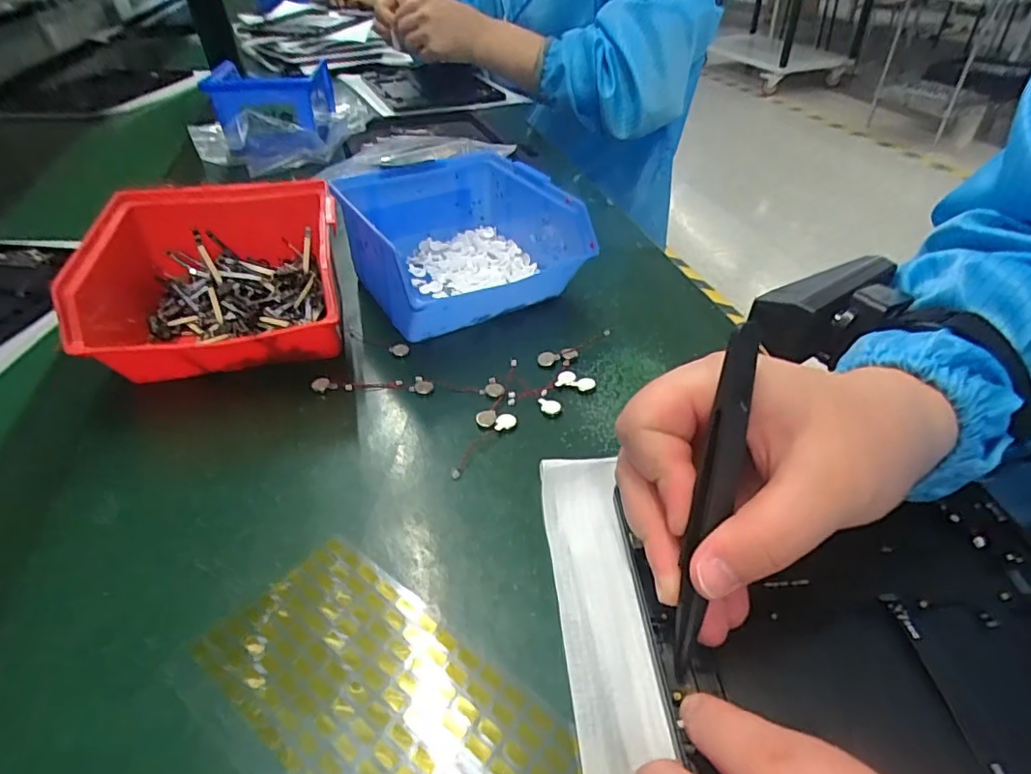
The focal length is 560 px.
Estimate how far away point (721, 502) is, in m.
0.178
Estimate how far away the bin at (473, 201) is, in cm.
35.6
